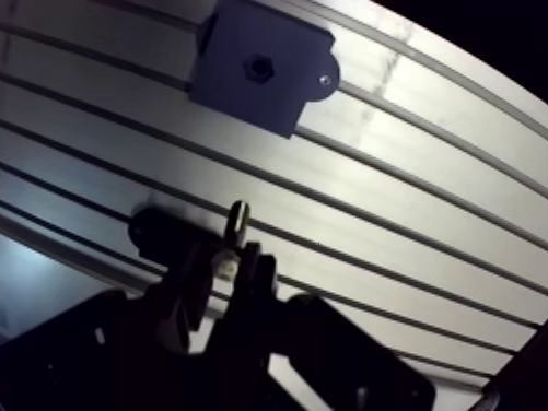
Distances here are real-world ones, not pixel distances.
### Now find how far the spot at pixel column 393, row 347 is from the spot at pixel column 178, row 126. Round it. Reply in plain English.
The distance of the spot at pixel column 178, row 126 from the spot at pixel column 393, row 347 is about 34 cm.

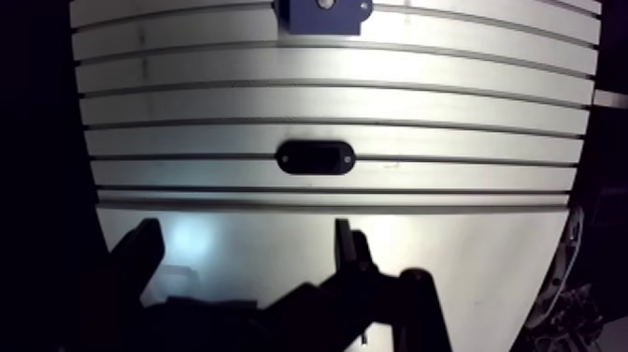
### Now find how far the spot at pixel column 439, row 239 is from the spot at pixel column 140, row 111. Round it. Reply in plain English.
The distance of the spot at pixel column 140, row 111 from the spot at pixel column 439, row 239 is about 48 cm.

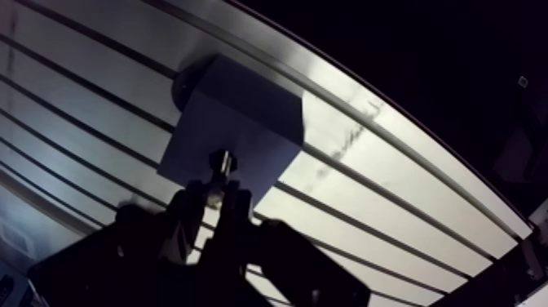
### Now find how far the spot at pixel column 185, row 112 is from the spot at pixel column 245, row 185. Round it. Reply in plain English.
The distance of the spot at pixel column 245, row 185 from the spot at pixel column 185, row 112 is about 6 cm.

